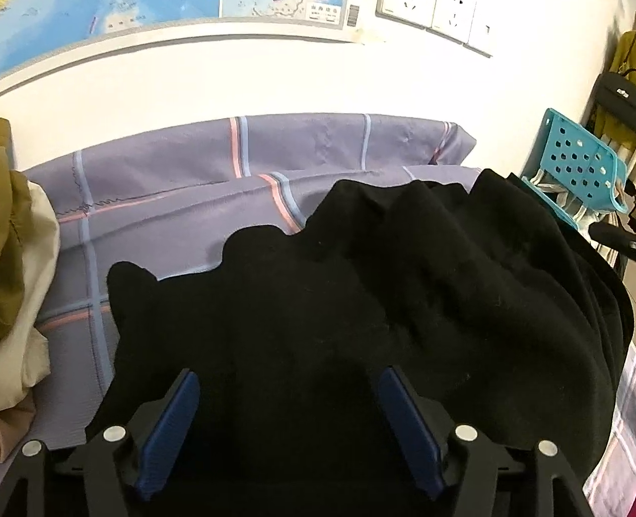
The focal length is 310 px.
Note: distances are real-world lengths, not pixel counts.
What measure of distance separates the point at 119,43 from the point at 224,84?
122mm

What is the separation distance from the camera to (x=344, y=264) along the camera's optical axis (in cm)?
18.5

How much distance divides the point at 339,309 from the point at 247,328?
0.155ft

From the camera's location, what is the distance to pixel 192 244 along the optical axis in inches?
8.43

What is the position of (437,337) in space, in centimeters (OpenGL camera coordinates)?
(6.0, -3.8, -14.3)

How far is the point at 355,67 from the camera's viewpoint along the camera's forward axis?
0.333 m

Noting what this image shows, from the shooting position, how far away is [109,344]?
0.507 ft

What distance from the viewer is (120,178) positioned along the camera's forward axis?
25.6cm

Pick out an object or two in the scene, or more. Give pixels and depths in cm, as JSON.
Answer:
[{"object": "checked bedsheet", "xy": [197, 167], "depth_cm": 30.2}]

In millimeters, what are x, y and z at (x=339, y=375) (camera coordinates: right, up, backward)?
(10, -50, -128)

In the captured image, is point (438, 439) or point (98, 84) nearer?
point (438, 439)

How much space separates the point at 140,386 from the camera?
11.2 centimetres

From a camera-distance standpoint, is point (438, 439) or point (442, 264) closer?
point (438, 439)

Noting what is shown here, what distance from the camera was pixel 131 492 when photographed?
4.5 centimetres

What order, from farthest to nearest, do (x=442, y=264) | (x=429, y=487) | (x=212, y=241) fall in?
1. (x=212, y=241)
2. (x=442, y=264)
3. (x=429, y=487)

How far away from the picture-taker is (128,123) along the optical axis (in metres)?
0.239

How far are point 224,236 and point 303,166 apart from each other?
18.4cm

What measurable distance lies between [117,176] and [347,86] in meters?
0.288
